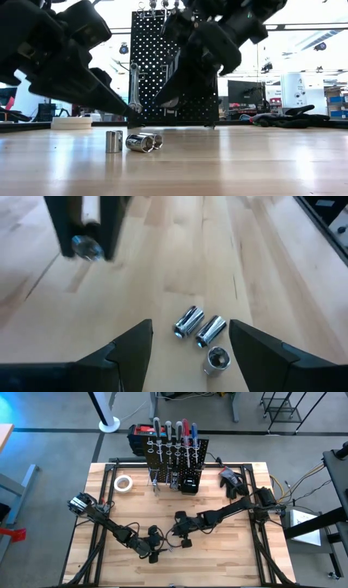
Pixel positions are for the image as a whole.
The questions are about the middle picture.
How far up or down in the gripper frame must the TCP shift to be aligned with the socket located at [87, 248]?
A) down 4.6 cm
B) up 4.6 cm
B
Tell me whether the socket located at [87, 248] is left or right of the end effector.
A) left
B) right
A
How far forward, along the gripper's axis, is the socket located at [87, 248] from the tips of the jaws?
1.2 cm.
